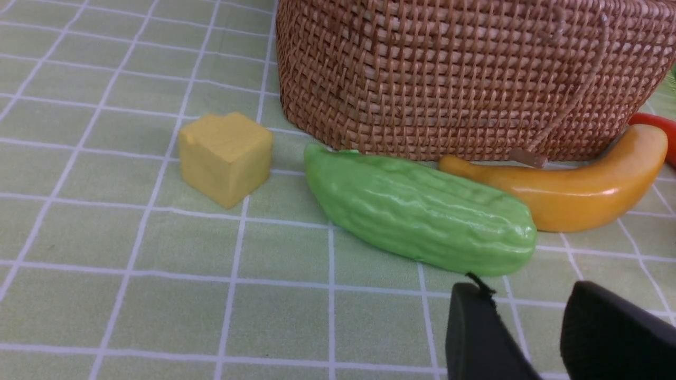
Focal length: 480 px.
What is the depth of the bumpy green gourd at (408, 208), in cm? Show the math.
Physical size ≈ 12.3 cm
Opposite edges: (305, 175), (534, 250)
Size in pixels = √((534 - 305)² + (250 - 175)²) = 241 px
Distance from the camera = focal length · physical size / size in pixels = 480 · 12.3 / 241 = 24.5 cm
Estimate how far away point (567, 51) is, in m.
0.269
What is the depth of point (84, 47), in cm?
32.9
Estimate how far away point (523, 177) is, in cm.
27.1
